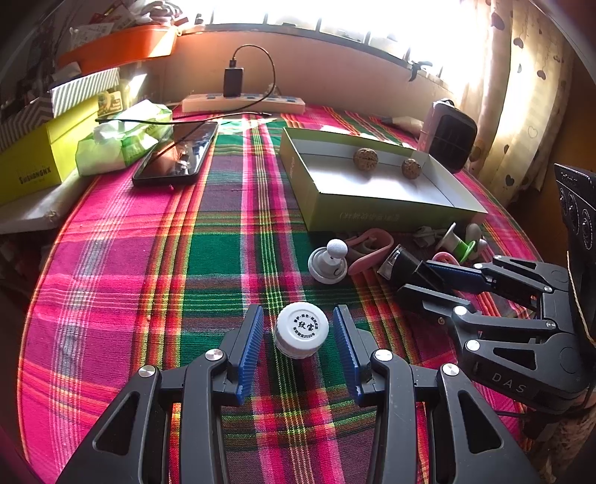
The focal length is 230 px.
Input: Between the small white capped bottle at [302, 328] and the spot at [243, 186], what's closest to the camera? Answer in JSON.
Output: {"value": "small white capped bottle at [302, 328]"}
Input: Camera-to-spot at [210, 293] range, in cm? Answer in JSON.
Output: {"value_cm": 13.2}
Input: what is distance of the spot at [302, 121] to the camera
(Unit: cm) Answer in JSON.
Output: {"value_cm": 38.4}
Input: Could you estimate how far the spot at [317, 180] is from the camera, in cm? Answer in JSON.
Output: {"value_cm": 23.2}
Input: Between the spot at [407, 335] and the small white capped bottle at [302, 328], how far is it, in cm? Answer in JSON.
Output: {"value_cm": 7.7}
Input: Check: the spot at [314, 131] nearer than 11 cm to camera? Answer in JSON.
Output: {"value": false}
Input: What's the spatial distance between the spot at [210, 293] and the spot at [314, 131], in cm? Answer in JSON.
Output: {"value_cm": 22.3}
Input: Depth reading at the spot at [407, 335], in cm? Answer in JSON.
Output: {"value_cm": 13.4}
